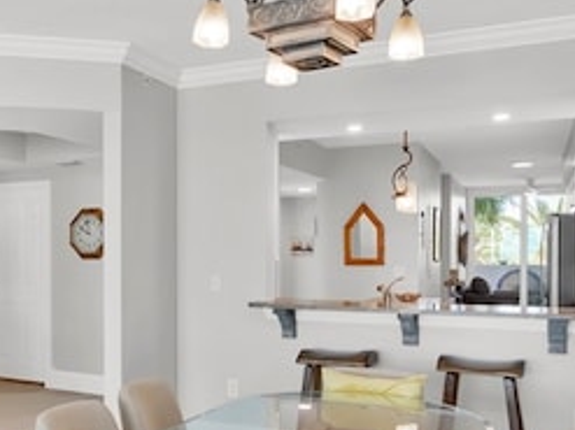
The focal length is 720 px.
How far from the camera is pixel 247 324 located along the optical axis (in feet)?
15.5

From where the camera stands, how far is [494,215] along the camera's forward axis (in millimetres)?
13325

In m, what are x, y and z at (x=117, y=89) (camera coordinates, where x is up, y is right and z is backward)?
(0.75, -1.03, -4.21)

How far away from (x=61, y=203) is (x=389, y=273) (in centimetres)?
340

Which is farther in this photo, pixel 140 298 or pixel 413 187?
pixel 413 187

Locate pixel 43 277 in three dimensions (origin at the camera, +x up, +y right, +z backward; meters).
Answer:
(-0.62, -2.43, -6.75)

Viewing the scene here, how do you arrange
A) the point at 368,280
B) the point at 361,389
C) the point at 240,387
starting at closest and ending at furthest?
the point at 361,389, the point at 240,387, the point at 368,280

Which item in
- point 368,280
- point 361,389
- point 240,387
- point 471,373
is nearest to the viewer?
point 361,389

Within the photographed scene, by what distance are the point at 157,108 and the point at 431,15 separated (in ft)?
5.70

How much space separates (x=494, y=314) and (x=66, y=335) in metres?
4.01

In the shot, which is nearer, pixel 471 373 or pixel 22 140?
pixel 471 373

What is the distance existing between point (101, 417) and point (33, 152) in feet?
14.5

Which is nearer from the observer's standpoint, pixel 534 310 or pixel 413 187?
pixel 534 310

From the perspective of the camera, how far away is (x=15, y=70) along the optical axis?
3.98 m

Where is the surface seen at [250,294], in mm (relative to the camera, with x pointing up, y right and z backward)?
(-525, -265, -4717)

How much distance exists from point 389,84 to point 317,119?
489mm

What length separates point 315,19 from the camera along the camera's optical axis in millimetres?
2090

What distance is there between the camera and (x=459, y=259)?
11.2 meters

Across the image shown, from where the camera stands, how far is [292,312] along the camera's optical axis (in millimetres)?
4578

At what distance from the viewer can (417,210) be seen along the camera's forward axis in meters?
7.53

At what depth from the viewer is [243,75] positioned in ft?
15.7

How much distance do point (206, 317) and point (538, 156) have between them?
5264mm

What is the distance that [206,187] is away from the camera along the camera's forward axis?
15.9 feet
